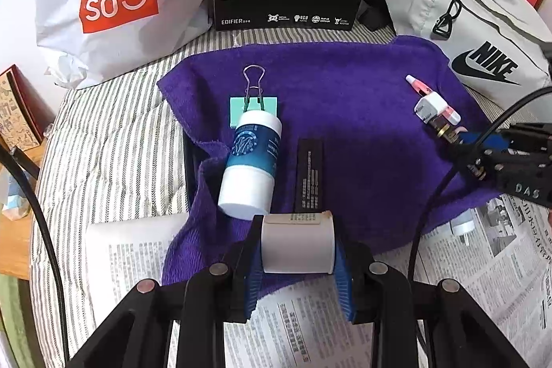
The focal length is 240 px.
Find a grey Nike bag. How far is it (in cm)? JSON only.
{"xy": [472, 16], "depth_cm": 23.6}
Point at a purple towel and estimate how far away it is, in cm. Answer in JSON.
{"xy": [341, 107], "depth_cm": 24.1}
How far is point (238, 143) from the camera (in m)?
0.17
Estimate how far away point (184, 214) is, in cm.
16.9
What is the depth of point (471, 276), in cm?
16.9
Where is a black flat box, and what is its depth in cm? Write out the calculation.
Pixel: (310, 177)
Endpoints: (296, 175), (322, 175)
Size in the image = 322 - 296 = 26 px
Actual size ≈ 2.0 cm
Depth = focal length * actual size / size in the image = 240 * 2.0 / 26 = 18.5 cm
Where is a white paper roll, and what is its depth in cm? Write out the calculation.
Pixel: (298, 247)
Endpoints: (261, 242), (335, 242)
Size in the image = 335 - 261 = 74 px
Actual size ≈ 3.1 cm
Depth = focal length * actual size / size in the image = 240 * 3.1 / 74 = 10.1 cm
